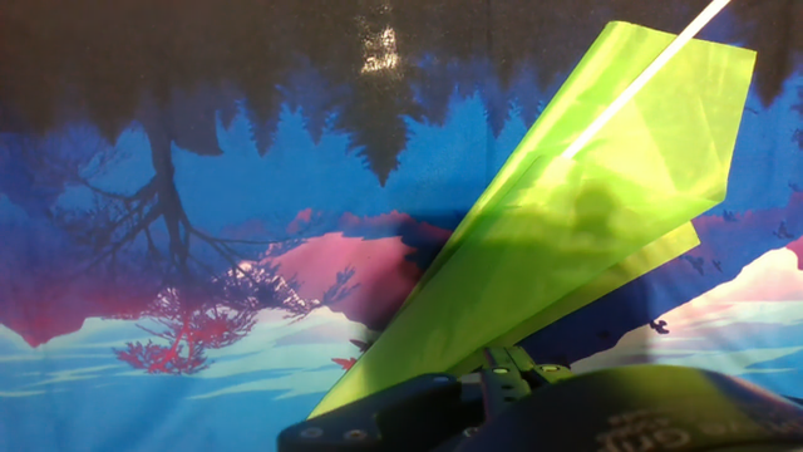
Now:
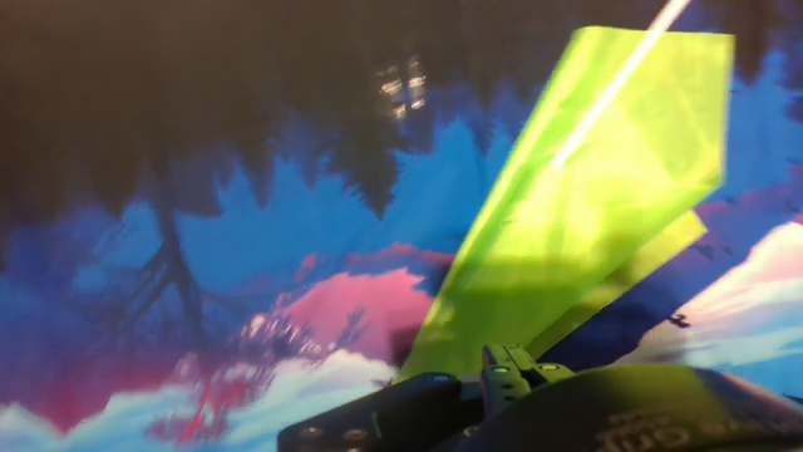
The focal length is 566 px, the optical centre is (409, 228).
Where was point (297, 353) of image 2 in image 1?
[281, 303]
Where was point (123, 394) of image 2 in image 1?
[100, 318]
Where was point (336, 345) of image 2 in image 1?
[321, 302]
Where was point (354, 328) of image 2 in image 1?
[341, 288]
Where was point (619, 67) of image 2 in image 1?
[644, 67]
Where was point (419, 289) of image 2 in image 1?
[411, 260]
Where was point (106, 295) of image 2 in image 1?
[92, 219]
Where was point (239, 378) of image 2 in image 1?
[219, 318]
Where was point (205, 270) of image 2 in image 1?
[197, 208]
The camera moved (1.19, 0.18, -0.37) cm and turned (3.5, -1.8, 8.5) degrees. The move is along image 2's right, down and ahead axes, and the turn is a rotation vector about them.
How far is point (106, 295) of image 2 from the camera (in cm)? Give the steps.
In image 1: (92, 219)
Lens distortion: small
Corrected for the turn = (92, 219) rotated by (-3.5, 1.8, -8.5) degrees = (119, 298)
Parallax in x = 119 - 106 = 13 px
Pixels from centre = 119 - 409 = -290 px
Depth = (focal length × move right - pixels from centre × move ahead) / parallax = (566 × 1.19 - (-290) × (-0.37)) / 13 = (673.54 - 107.3) / 13 = 566.24 / 13 = 43.6 cm
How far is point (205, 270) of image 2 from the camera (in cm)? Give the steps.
In image 1: (197, 208)
Lens distortion: small
Corrected for the turn = (197, 208) rotated by (-3.5, 1.8, -8.5) degrees = (219, 272)
Parallax in x = 219 - 205 = 14 px
Pixels from centre = 219 - 409 = -190 px
Depth = (focal length × move right - pixels from centre × move ahead) / parallax = (566 × 1.19 - (-190) × (-0.37)) / 14 = (673.54 - 70.3) / 14 = 603.24 / 14 = 43.1 cm
